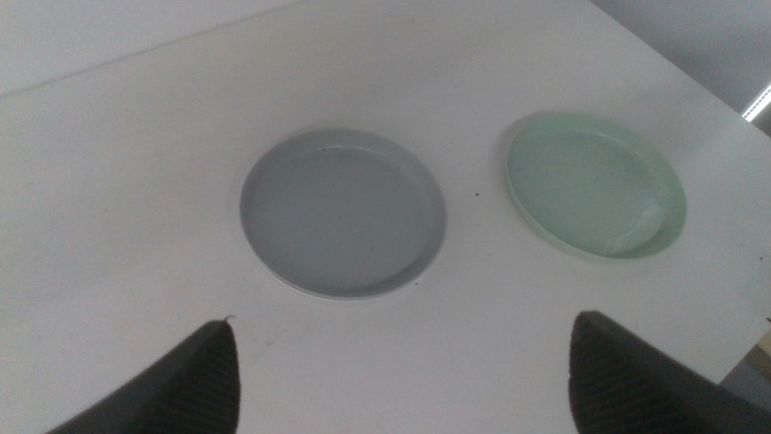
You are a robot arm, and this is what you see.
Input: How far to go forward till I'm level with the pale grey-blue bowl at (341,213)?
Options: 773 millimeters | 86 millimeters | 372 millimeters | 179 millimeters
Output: 372 millimeters
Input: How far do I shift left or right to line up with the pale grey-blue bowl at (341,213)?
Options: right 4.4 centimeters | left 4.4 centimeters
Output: left 4.4 centimeters
